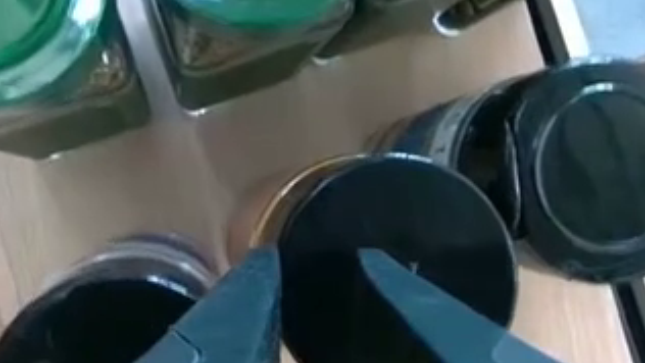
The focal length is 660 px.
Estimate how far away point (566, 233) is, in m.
0.122
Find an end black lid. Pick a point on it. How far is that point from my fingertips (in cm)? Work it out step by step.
Where the fingertips would meet: at (321, 276), depth: about 10.9 cm
End black lid: at (605, 127), depth: about 12.4 cm
Ahead = object depth - fingertip depth = 12.4 - 10.9 = 1.5 cm
Right of the fingertips: about 5.5 cm
Down from the fingertips: about -2.5 cm
Straight-line distance = sqrt(ahead^2 + right^2 + down^2) = sqrt(1.5^2 + 5.5^2 + (-2.5)^2) = 6.2 cm
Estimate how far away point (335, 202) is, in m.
0.115
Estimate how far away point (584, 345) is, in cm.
23.4
